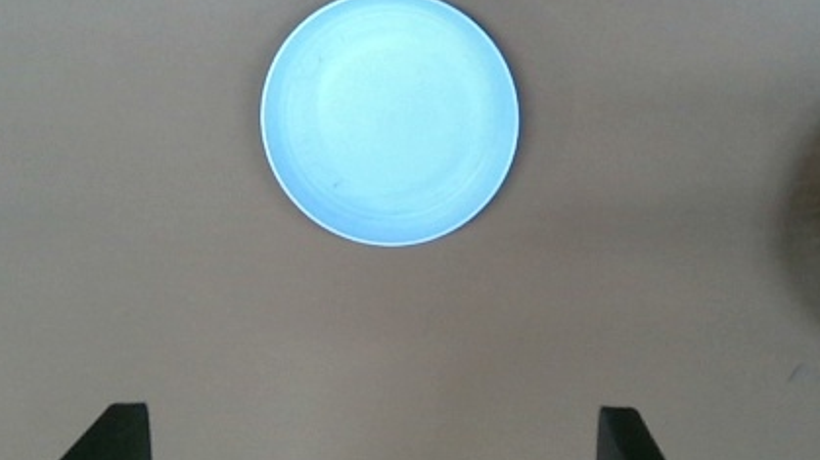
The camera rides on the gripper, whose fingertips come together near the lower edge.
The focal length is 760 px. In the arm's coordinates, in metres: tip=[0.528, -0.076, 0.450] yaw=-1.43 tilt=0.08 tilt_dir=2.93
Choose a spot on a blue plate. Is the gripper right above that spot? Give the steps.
Blue plate: pixel (390, 102)
Going straight down, the gripper lands at: (424, 149)
Error right in the picture: about -0.026 m
Error up in the picture: about 0.037 m
Picture right, in the arm's axes = (cos(yaw), sin(yaw)) = (cos(-1.43), sin(-1.43)) = (0.140, -0.990)
Picture up, in the arm's axes = (-sin(yaw), cos(yaw)) = (0.990, 0.140)
Move = error right * picture right + error up * picture up = -0.026 * (0.140, -0.990) + 0.037 * (0.990, 0.140) = (0.033, 0.031) m
Target = tip + move = (0.528, -0.076) + (0.033, 0.031) = (0.561, -0.045) m
Length of the move = sqrt(0.033^2 + 0.031^2) = 0.045 m
Lined up (within 0.02 m)? 0.045 >= 0.02, so no
